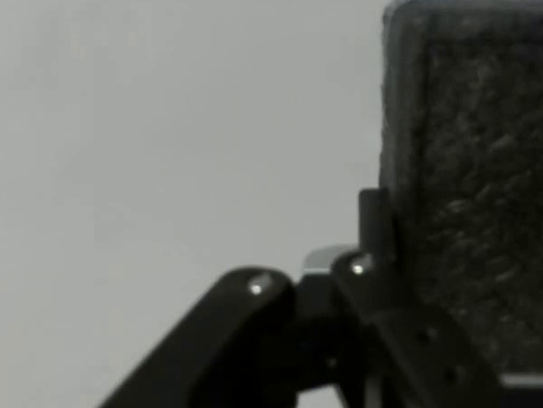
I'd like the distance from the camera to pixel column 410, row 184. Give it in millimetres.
Looks like 143 millimetres.
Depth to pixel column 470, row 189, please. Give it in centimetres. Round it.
Close to 14 centimetres.
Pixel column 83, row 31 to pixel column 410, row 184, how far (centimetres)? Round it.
About 25 centimetres, straight-line.
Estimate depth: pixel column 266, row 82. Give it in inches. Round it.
Pixel column 266, row 82 sits about 15 inches away.
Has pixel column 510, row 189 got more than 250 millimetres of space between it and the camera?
No.
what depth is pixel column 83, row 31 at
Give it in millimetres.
Looks like 346 millimetres.
